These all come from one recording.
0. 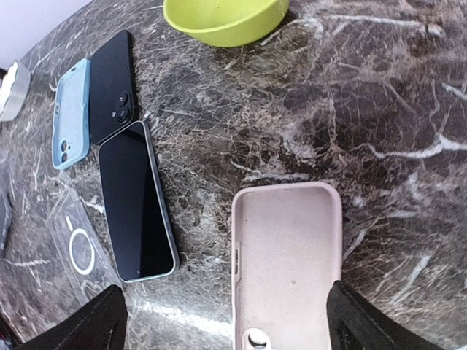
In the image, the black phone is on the left.
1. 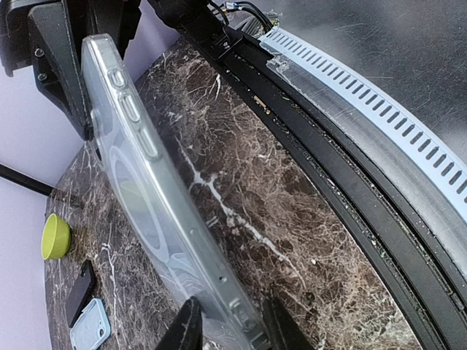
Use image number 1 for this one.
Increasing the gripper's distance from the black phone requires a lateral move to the right.
